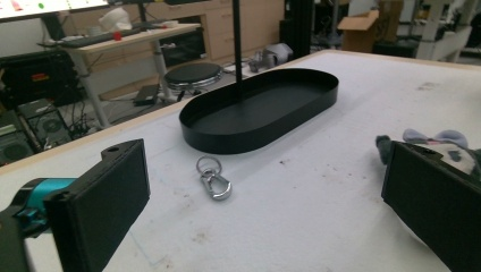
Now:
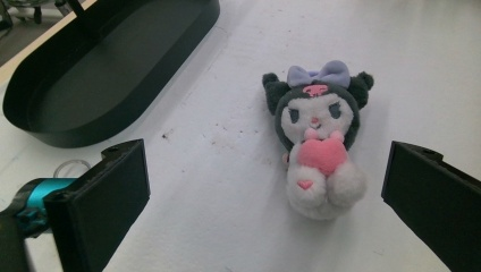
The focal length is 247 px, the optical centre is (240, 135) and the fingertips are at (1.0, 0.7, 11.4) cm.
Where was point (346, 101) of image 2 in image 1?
[466, 152]
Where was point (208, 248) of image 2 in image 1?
[310, 247]
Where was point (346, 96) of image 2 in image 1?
[466, 149]
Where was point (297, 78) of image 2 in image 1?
[413, 134]
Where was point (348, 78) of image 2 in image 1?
[466, 143]
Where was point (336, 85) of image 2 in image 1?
[454, 143]
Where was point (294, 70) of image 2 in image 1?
[409, 131]
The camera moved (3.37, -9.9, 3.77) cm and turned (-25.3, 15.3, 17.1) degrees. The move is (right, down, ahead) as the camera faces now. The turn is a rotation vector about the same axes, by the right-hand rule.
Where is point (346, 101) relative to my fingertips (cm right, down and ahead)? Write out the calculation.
Match in image 1: (466, 152)
Lens distortion: small
Corrected for the turn = (466, 152) rotated by (25.3, -15.3, -17.1) degrees = (365, -9)
Shift in y = -9 - 101 = -110 px
Pixels from centre = -9 - 135 = -144 px
Depth = (focal length * move down - pixels from centre * move ahead) / shift = (247 * (-9.9) - (-144) * 3.77) / (-110) = (-2445.3 - (-542.88)) / (-110) = -1902.42 / (-110) = 17.3 cm
Right of the camera = (x - centre x) * depth / focal length = (346 - 240) * 17.3 / 247 = 7.4 cm
Down from the camera = (y - centre y) * depth / focal length = (101 - 135) * 17.3 / 247 = -2.4 cm
Offset = (right, down, depth) - fingertips = (7.4, -2.4, 17.3) - (1.0, 0.7, 11.4) = (6.4, -3.1, 5.9) cm
Between the fingers? no
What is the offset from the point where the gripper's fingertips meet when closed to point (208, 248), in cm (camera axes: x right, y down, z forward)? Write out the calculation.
Match in image 1: (310, 247)
Lens distortion: small
Corrected for the turn = (310, 247) rotated by (25.3, -15.3, -17.1) degrees = (250, 117)
Shift in y = 117 - 248 = -131 px
Pixels from centre = 117 - 135 = -18 px
Depth = (focal length * move down - pixels from centre * move ahead) / shift = (247 * (-9.9) - (-18) * 3.77) / (-131) = (-2445.3 - (-67.86)) / (-131) = -2377.44 / (-131) = 18.1 cm
Right of the camera = (x - centre x) * depth / focal length = (208 - 240) * 18.1 / 247 = -2.3 cm
Down from the camera = (y - centre y) * depth / focal length = (248 - 135) * 18.1 / 247 = 8.3 cm
Offset = (right, down, depth) - fingertips = (-2.3, 8.3, 18.1) - (1.0, 0.7, 11.4) = (-3.3, 7.6, 6.7) cm
Between the fingers? no
